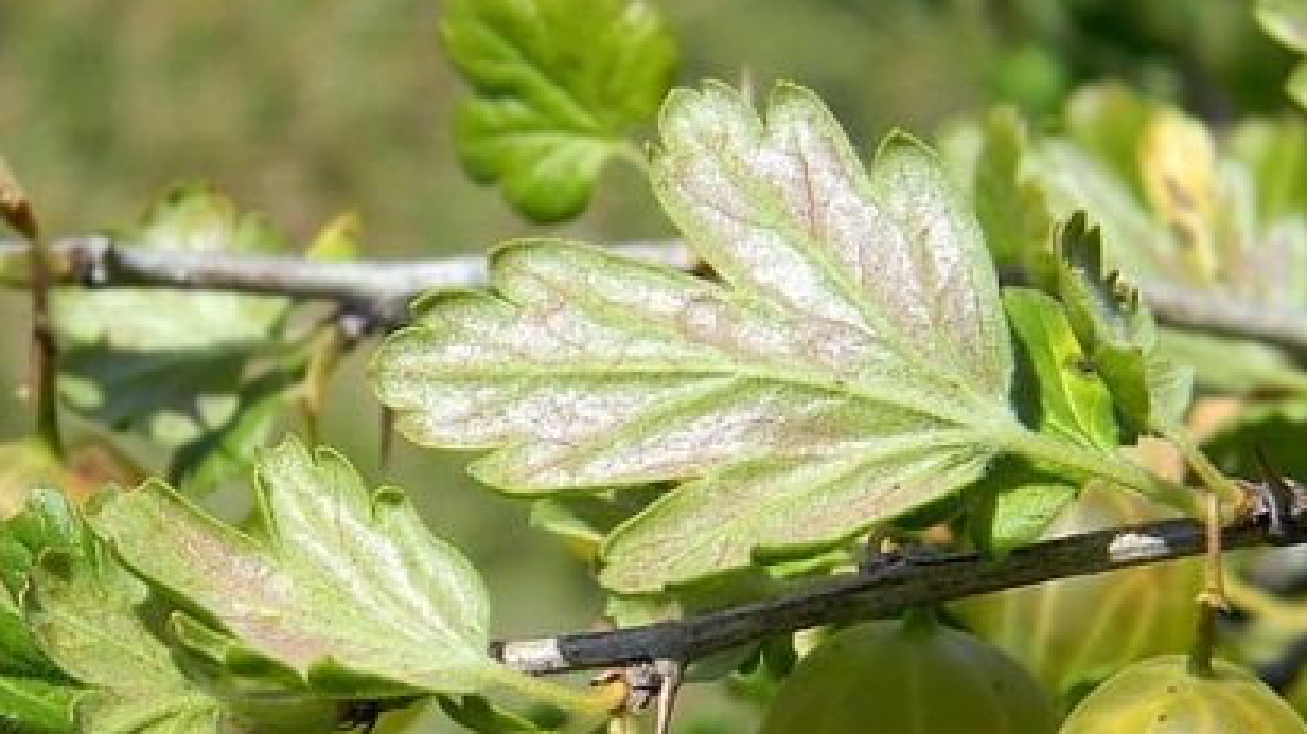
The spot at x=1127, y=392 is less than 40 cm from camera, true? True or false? True
